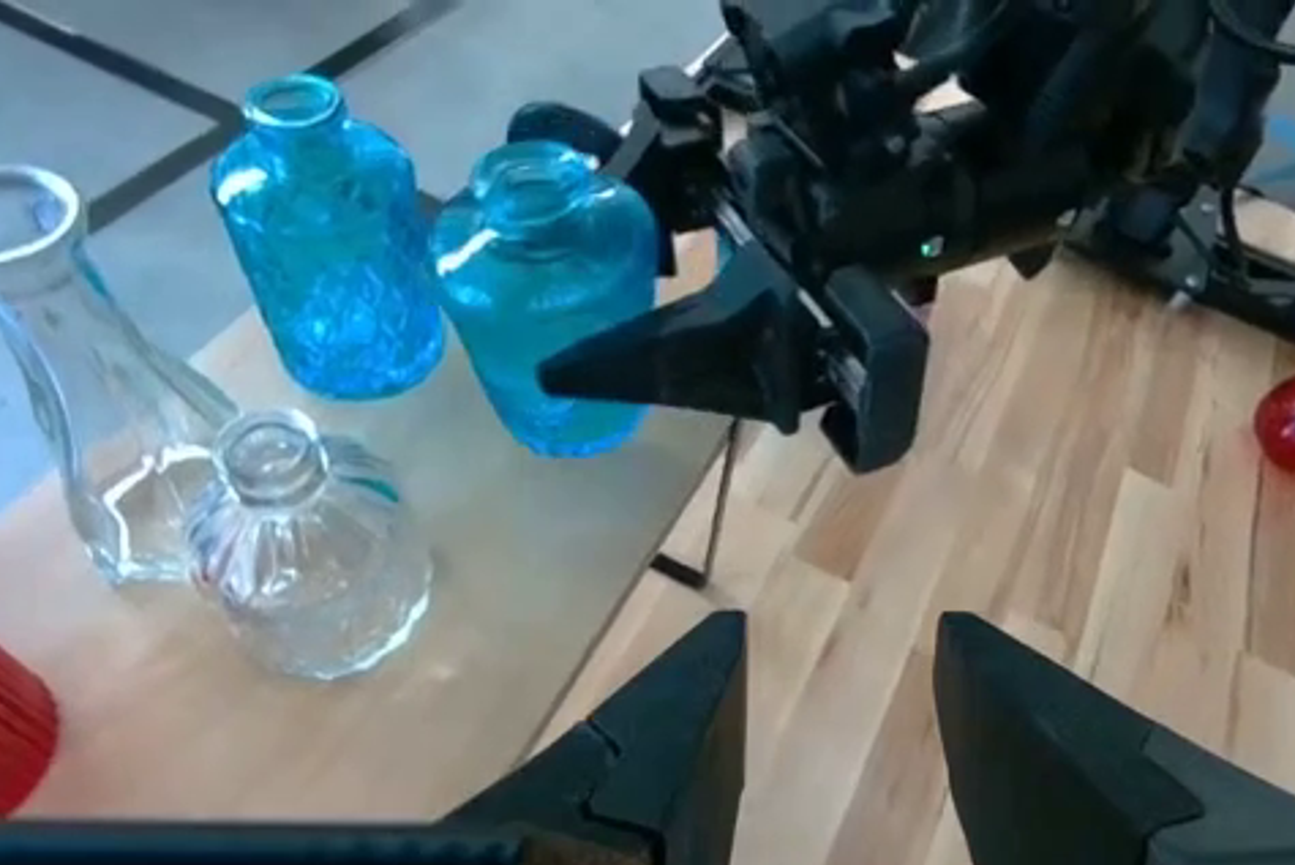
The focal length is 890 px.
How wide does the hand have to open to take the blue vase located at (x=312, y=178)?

2.4 inches

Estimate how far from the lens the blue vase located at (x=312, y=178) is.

11.2 inches

